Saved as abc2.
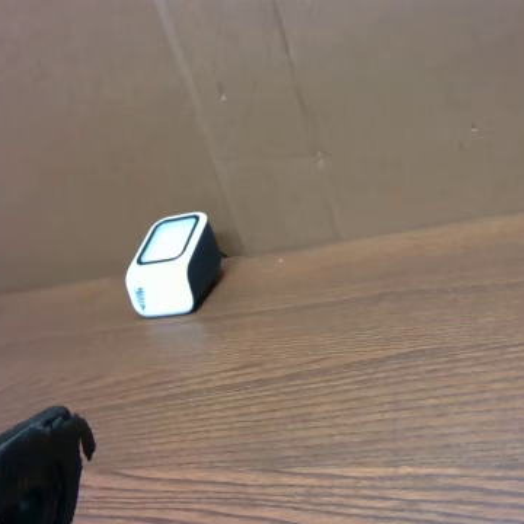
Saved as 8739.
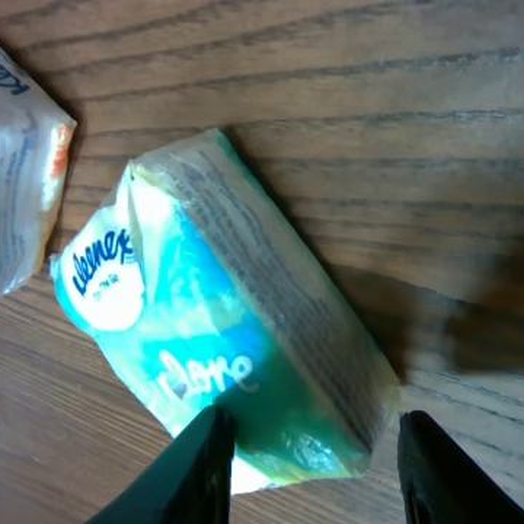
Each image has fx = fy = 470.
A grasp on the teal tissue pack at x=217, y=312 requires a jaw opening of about 4.8cm.
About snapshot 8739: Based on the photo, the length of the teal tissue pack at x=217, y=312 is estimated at 6.9cm.
